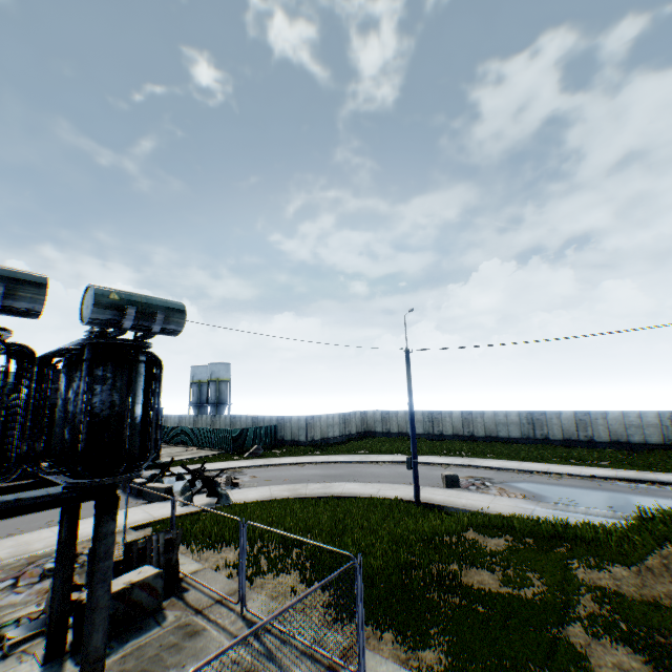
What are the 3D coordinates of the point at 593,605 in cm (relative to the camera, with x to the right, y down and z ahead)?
(602, 629, 784)

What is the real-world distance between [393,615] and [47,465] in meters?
8.53

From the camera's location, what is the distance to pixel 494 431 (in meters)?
37.4

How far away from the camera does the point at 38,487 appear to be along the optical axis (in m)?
7.48

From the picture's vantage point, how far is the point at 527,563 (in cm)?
988

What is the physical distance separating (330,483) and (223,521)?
789 cm

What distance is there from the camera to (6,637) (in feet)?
24.7

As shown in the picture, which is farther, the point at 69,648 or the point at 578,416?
the point at 578,416

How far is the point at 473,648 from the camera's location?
22.9 ft

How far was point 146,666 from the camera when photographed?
6.86 m

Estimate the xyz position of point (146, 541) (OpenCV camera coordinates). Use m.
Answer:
(-5.69, 6.16, 10.09)

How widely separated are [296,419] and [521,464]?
76.5ft

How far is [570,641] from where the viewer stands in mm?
6906

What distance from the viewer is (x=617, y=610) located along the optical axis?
7.51m

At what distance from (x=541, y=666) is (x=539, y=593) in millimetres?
2560

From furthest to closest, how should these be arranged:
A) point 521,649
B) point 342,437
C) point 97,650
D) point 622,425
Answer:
1. point 342,437
2. point 622,425
3. point 521,649
4. point 97,650

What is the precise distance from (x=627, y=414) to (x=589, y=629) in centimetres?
3171

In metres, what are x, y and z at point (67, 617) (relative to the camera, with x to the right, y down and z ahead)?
(-5.97, 6.27, 7.47)

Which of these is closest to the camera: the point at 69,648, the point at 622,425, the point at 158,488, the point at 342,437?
the point at 69,648

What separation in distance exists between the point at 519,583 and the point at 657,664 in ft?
9.72

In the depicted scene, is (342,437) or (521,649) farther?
(342,437)

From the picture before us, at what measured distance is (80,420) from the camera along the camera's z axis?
22.1 ft

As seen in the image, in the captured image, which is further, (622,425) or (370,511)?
(622,425)
